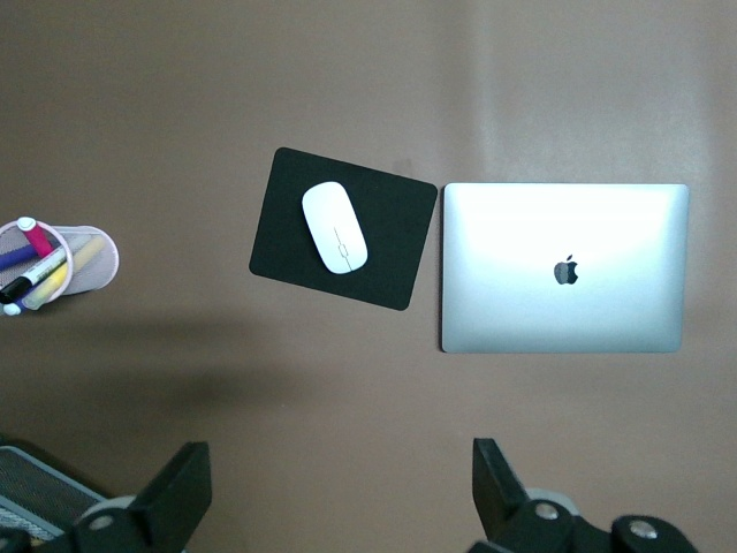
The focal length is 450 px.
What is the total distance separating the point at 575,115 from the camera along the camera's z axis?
540 millimetres

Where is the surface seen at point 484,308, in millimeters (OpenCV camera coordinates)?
(139, 33, 554)

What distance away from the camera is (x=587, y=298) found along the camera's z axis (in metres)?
0.55

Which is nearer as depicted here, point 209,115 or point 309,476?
point 209,115

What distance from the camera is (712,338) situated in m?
0.56

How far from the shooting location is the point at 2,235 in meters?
0.47

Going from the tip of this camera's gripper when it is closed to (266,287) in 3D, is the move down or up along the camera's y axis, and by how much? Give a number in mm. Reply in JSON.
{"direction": "up", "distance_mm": 55}

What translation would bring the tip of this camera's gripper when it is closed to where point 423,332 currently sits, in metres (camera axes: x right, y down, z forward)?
(0.075, 0.002, 0.399)

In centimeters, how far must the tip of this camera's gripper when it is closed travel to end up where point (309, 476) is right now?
46.5

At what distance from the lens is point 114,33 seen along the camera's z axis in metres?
0.54

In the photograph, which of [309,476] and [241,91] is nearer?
[241,91]

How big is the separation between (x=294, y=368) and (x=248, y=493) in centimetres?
18.1

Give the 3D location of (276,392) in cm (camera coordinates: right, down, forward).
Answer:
(-12.2, 14.2, 57.2)

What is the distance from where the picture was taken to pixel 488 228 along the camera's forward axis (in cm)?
54.6

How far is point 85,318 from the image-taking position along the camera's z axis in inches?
22.26

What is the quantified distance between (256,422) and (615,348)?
0.47 m

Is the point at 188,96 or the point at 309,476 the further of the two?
the point at 309,476

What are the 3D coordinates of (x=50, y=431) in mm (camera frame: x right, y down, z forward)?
(-421, 196, 579)

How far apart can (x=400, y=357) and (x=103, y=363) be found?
38.2 centimetres

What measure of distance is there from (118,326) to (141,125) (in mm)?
254

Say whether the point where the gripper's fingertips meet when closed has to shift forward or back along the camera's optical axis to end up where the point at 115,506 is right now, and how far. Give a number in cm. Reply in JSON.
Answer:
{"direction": "back", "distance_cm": 5.5}

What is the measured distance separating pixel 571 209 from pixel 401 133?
8.98 inches

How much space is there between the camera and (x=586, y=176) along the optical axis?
54.6cm

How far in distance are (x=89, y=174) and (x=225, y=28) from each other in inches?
9.68

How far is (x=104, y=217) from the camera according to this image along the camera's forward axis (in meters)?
0.55
